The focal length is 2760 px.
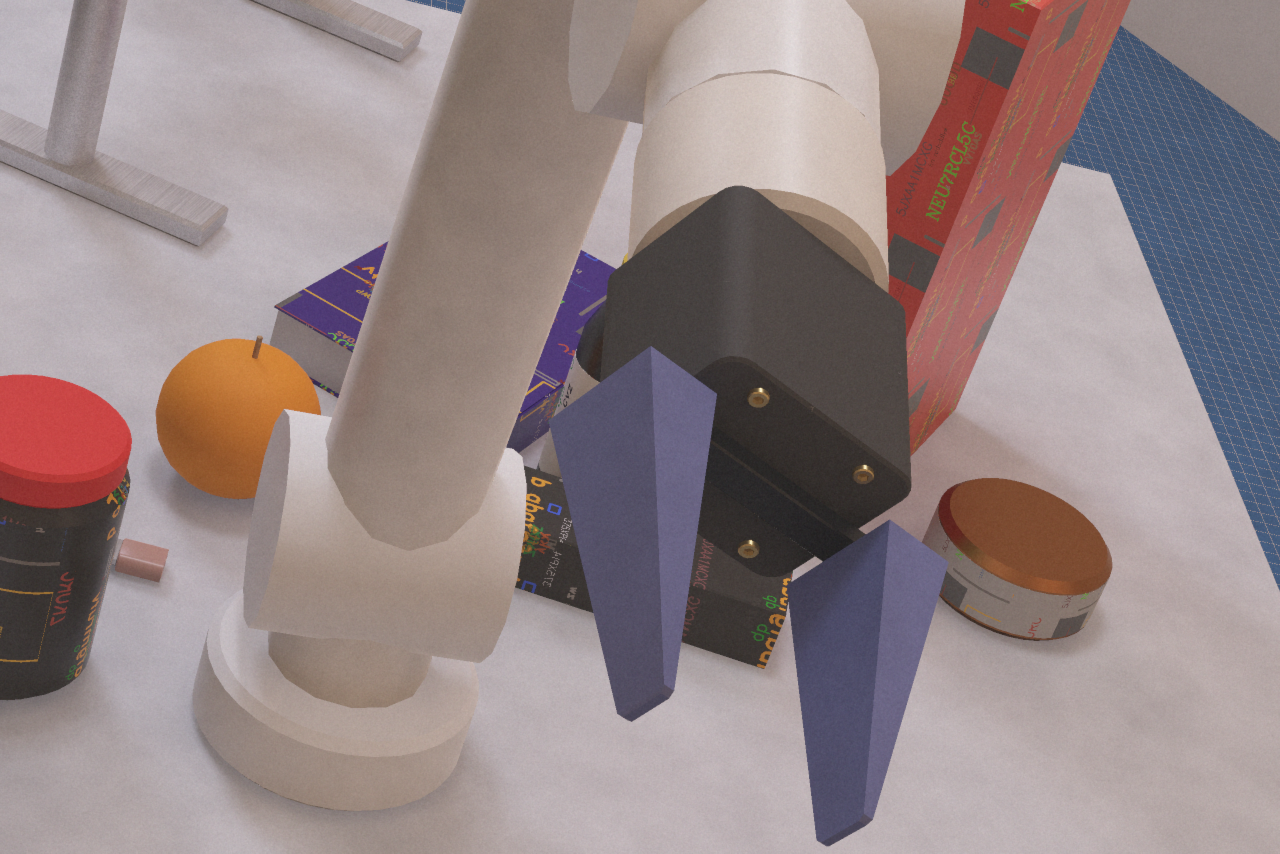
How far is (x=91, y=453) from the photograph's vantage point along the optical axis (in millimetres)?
983

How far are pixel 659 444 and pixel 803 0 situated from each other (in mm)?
174

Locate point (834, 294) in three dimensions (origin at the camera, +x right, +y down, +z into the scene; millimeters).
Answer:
(46, -31, 648)

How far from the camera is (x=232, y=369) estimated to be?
1.134 metres

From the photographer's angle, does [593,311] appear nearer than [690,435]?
No

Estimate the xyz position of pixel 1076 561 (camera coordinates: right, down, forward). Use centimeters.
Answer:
(19.9, 6.1, 125.6)

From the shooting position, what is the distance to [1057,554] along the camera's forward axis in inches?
49.46

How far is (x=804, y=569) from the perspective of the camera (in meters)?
1.250

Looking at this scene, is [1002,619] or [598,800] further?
[1002,619]

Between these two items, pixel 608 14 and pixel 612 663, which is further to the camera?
pixel 608 14

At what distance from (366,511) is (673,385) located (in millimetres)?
393

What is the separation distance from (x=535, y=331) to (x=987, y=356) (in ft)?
1.921

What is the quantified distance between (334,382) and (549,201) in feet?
1.289

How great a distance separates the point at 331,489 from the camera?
0.975 metres

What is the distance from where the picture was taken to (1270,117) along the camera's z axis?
4.126 metres

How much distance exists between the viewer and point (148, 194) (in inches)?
52.31

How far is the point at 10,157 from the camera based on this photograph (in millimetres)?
1331
